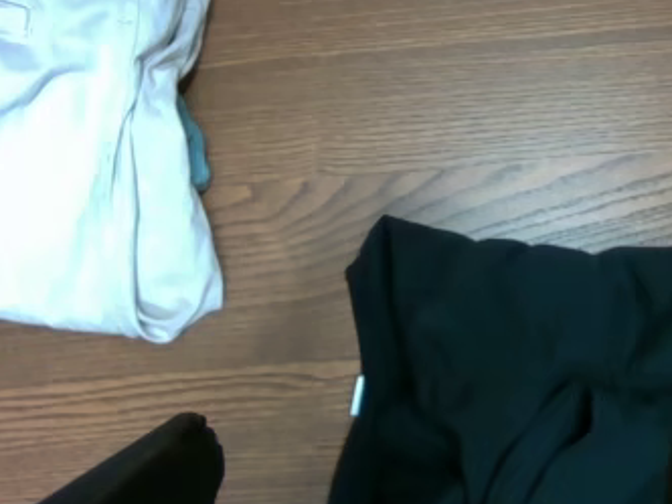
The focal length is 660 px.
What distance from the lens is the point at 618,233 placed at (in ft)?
1.41

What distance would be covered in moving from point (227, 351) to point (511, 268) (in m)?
0.20

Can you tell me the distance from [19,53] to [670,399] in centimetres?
44.3

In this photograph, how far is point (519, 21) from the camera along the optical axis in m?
0.45

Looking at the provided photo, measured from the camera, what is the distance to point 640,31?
44.1 centimetres

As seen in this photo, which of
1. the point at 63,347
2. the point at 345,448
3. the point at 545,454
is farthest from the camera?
the point at 63,347

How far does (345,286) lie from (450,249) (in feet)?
0.25

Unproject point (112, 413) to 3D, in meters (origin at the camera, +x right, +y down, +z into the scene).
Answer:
(-0.144, 0.105, 0.465)

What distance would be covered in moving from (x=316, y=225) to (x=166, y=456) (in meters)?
0.38

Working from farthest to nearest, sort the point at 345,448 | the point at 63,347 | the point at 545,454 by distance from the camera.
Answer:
the point at 63,347, the point at 345,448, the point at 545,454

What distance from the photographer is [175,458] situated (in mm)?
86

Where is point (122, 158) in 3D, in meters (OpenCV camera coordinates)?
(-0.125, -0.056, 0.414)

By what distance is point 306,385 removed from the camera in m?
0.45

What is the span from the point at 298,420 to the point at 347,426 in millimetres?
32

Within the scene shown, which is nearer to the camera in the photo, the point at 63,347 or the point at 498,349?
the point at 498,349

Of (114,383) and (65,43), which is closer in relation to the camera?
(65,43)

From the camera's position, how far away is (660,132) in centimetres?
43.2

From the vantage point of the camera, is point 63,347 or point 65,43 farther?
point 63,347

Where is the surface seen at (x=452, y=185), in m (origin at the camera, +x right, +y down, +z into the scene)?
(0.081, -0.046, 0.449)

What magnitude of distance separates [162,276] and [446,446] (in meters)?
0.20

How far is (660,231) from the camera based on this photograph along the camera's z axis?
42.7 centimetres

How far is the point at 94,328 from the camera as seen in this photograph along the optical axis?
0.44 meters

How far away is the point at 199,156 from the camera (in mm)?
448
